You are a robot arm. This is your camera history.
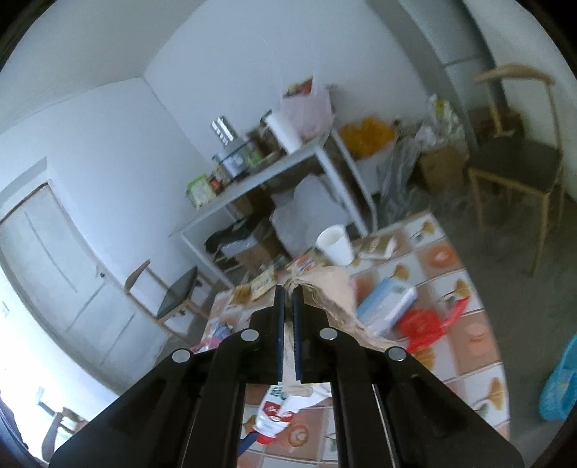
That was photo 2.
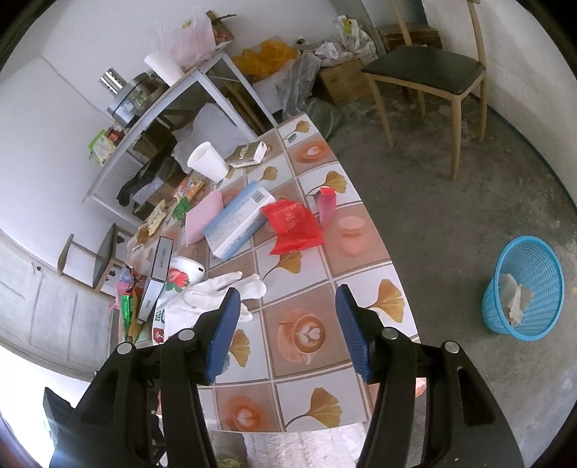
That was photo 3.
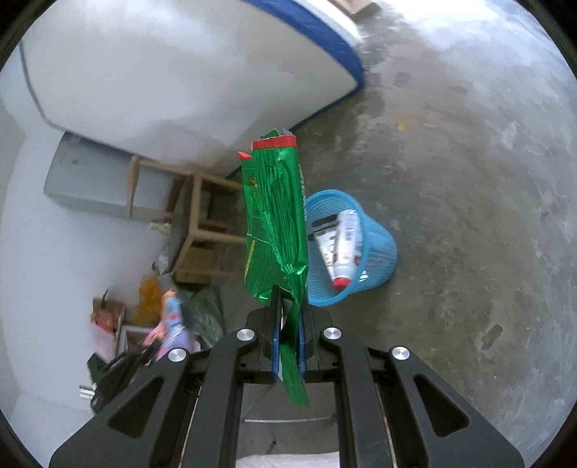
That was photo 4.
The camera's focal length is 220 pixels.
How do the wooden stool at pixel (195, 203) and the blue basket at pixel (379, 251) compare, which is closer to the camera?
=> The blue basket.
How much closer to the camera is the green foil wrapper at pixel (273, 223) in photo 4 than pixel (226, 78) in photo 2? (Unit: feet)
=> 5.6 feet.
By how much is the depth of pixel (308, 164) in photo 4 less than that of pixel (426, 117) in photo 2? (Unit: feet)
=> 2.1 feet.
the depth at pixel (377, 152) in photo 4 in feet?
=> 2.1 feet.
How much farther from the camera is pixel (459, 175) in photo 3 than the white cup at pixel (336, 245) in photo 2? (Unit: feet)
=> 0.6 feet.
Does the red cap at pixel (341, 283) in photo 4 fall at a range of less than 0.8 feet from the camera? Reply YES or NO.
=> NO.
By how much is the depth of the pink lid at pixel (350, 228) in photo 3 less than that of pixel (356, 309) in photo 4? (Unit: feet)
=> 1.1 feet.
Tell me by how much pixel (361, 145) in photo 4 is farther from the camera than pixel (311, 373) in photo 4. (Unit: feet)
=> 2.0 feet.
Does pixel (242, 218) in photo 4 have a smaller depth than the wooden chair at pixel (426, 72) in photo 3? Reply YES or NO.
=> NO.
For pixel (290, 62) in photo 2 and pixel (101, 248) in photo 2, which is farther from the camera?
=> Pixel (290, 62) in photo 2.
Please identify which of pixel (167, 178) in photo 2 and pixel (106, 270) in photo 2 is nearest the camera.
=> Pixel (106, 270) in photo 2.
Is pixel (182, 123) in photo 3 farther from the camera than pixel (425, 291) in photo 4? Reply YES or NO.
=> YES.
